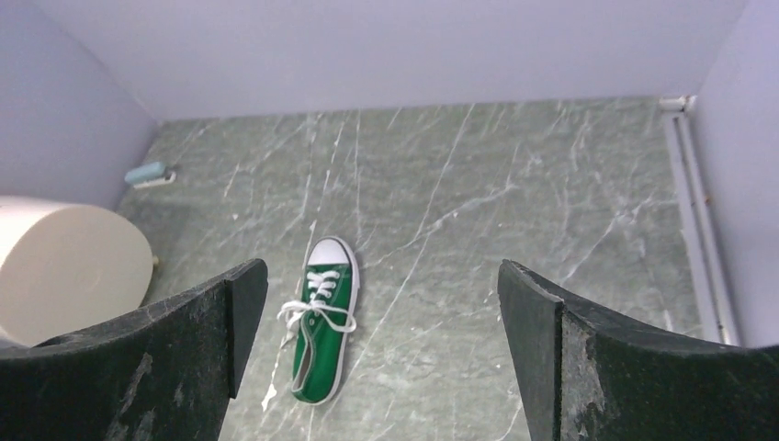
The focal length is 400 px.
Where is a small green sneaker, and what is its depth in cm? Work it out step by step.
Location: (320, 321)
Opposite edges: (294, 395), (341, 240)
Apparent size = √((341 - 294)² + (395 - 240)²) = 162 px
Actual size ≈ 24.2 cm
Depth = focal length · actual size / apparent size = 400 · 24.2 / 162 = 59.8 cm
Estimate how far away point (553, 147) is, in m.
0.703
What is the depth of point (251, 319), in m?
0.136
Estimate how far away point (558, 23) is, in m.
0.622
